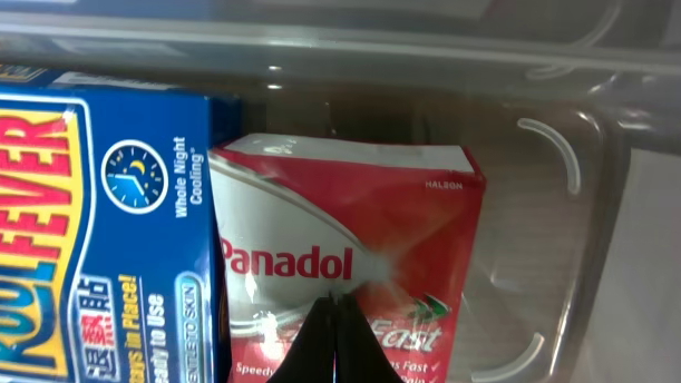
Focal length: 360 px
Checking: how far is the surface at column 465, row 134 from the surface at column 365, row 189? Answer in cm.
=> 5.2 centimeters.
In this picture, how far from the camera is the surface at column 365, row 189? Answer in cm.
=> 8.8 centimeters.
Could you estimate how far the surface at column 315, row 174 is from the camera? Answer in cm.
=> 8.8 centimeters.
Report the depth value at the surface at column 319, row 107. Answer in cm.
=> 12.3 centimeters.
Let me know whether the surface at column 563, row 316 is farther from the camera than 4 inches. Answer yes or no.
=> Yes.
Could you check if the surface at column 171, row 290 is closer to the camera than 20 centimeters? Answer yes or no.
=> Yes.
